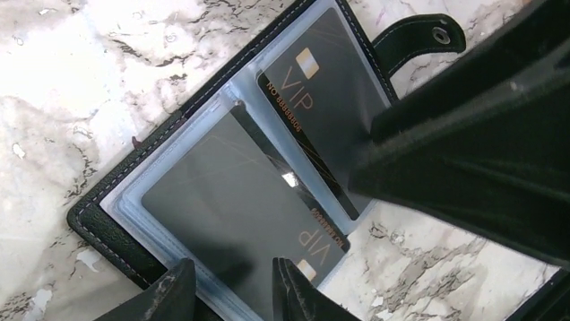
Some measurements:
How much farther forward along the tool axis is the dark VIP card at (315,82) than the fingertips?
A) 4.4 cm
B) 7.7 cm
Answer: B
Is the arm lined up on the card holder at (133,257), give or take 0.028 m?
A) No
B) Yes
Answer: A
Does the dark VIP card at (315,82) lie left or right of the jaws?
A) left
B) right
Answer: B
